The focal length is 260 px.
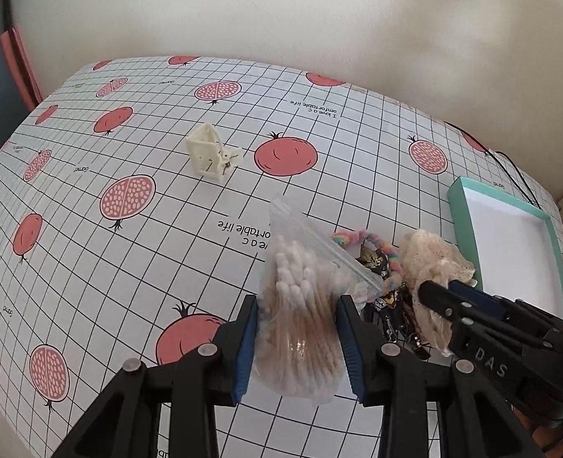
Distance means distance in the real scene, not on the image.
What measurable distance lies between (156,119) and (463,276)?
1.229 feet

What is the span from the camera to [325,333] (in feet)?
0.347

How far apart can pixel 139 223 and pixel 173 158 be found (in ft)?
0.267

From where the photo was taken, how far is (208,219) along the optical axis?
8.40 inches

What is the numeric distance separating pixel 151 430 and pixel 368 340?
0.077 metres

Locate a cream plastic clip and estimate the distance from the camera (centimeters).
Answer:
(212,156), 21.5 centimeters

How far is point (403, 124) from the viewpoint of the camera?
12.54 inches

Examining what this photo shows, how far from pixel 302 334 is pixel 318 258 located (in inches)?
1.47

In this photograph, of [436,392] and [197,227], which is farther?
[197,227]

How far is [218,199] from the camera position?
0.736 ft

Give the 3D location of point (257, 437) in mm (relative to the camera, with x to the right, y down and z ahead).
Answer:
(-19, 144, 133)

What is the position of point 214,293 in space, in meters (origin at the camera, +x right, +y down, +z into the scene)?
(-0.051, 0.048, 0.183)

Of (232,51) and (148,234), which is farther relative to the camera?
(232,51)

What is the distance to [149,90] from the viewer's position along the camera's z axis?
31.4cm

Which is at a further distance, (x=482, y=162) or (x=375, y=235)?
(x=482, y=162)

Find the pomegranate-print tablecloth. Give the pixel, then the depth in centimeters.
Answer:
(89,267), 17.7 centimeters

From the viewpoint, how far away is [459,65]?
11.42 inches

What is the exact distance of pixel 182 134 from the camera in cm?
26.4

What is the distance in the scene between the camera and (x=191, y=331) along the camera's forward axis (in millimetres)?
167
